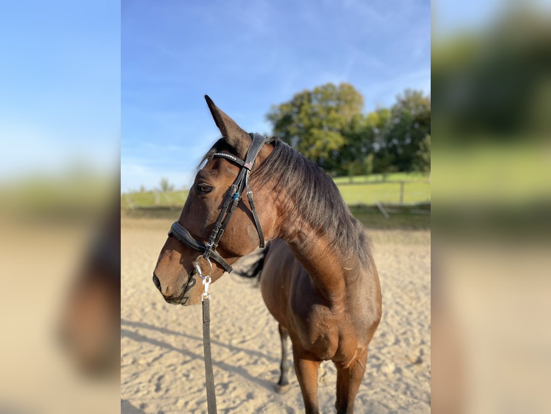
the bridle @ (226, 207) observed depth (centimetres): 113.3
